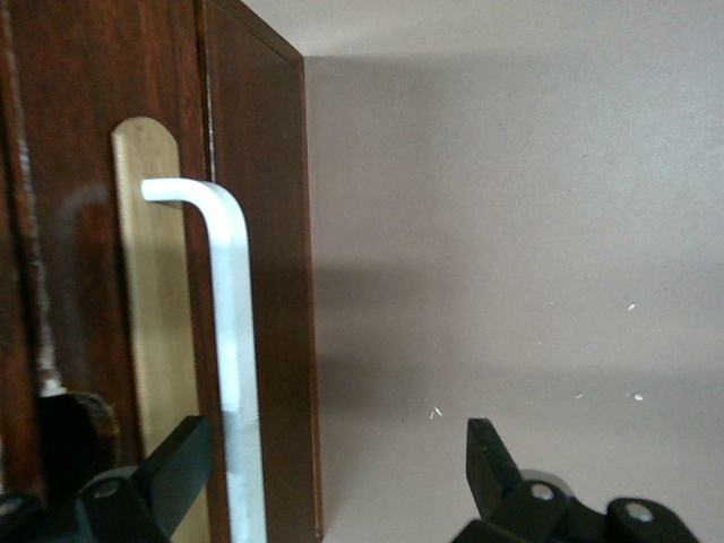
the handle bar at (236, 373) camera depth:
6 in
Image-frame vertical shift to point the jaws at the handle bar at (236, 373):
up
